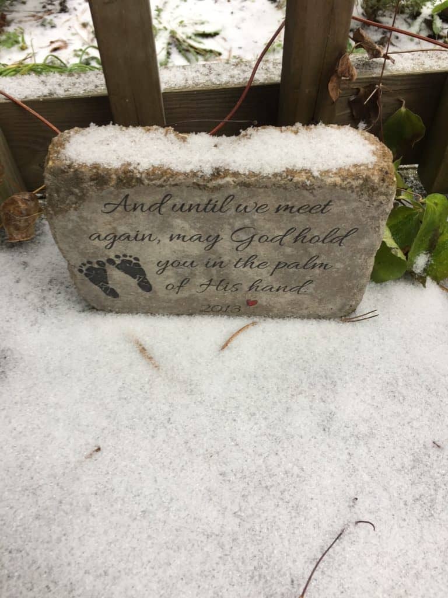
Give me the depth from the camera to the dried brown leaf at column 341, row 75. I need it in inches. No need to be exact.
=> ~16 inches.
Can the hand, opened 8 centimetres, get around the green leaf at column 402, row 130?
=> Yes.
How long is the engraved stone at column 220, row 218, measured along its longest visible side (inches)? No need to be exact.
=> ~9 inches.
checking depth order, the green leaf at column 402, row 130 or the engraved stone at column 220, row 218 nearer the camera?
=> The engraved stone.
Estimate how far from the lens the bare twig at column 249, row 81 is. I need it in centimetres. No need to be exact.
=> ~44 centimetres.
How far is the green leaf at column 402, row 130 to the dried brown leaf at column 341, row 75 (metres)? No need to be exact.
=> ~0.09 metres.
